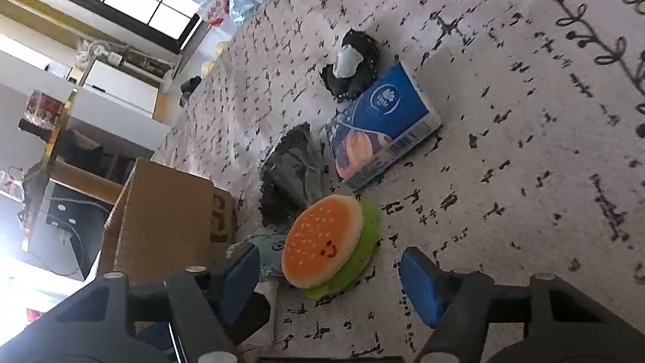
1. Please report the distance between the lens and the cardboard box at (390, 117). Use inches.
8.3 inches
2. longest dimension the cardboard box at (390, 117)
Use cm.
6.9 centimeters
